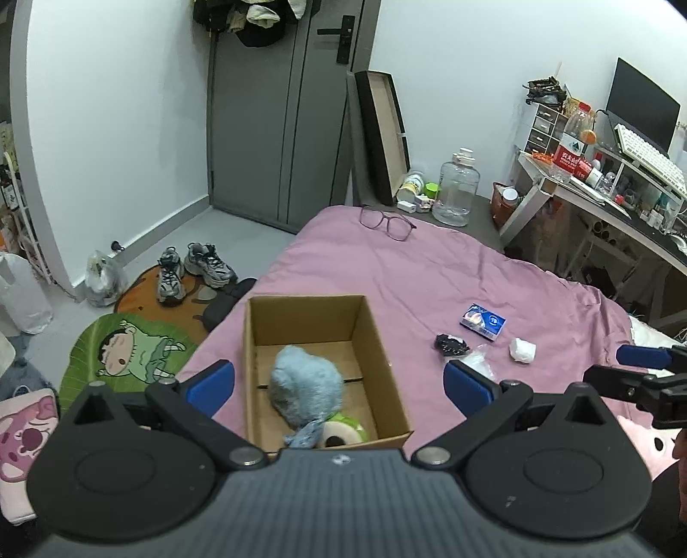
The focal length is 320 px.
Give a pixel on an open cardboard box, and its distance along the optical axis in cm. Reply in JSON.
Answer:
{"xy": [378, 342], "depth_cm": 37.3}

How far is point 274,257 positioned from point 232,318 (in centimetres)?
95.3

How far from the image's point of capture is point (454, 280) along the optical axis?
24.65 inches

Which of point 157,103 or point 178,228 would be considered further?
point 178,228

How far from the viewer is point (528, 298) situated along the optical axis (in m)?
0.611

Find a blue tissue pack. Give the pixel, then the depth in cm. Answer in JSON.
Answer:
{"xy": [482, 320], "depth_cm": 52.0}

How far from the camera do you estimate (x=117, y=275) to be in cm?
102.4

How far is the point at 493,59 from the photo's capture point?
0.824 meters

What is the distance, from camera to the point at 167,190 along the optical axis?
1318 mm

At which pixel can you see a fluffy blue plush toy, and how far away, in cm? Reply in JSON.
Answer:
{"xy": [306, 386], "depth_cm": 33.0}

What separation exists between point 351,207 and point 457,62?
0.734m

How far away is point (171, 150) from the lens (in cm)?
123.8

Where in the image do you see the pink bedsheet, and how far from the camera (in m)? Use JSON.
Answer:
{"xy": [430, 275], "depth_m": 0.624}

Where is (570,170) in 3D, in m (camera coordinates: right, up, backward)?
(0.568, 0.286, -0.597)

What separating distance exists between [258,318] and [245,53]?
4.374 ft

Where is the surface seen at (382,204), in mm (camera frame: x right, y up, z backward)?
(129, 246, -943)

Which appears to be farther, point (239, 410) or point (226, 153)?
point (226, 153)

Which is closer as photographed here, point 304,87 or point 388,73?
point 388,73

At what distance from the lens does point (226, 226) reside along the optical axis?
5.091ft

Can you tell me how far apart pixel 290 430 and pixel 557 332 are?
21.13 inches

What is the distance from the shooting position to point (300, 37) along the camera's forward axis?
100.6 cm

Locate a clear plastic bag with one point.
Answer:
[482, 359]

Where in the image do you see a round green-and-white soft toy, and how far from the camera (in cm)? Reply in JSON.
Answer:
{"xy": [343, 431], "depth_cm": 32.2}
